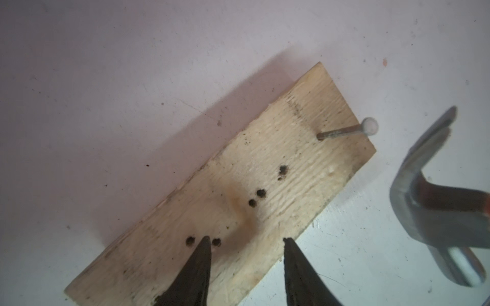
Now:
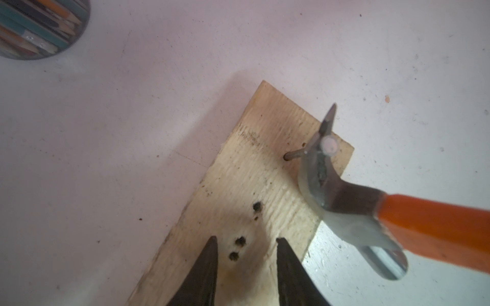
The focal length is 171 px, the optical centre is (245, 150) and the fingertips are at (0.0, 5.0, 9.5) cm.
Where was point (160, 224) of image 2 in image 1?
[167, 171]
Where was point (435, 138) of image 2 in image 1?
[422, 103]
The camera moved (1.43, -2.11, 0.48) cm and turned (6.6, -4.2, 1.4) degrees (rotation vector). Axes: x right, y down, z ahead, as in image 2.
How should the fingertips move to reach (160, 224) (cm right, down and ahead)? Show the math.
Same point in image 1: (167, 171)
Lens distortion: small, but non-square pixels can throw off triangulation
Depth ≈ 13.2 cm
Right of the camera ≈ -6.6 cm
Down from the camera ≈ 5.4 cm
From the fingertips = (right, down, depth) - fingertips = (-6.6, 5.4, 13.2) - (0.0, 5.0, 9.5) = (-6.6, 0.4, 3.7) cm
Would closing now pinch that exact spot? no
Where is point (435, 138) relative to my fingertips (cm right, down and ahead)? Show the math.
Same point in image 1: (422, 103)
Lens distortion: small, but non-square pixels can throw off triangulation
Depth ≈ 17.6 cm
Right of the camera = (x - centre x) * depth / focal length = (435 - 245) * 17.6 / 171 = 19.6 cm
Down from the camera = (y - centre y) * depth / focal length = (138 - 150) * 17.6 / 171 = -1.2 cm
From the fingertips = (right, down, depth) - fingertips = (19.6, -1.2, 17.6) - (0.0, 5.0, 9.5) = (19.6, -6.2, 8.1) cm
Would closing now pinch that exact spot? no
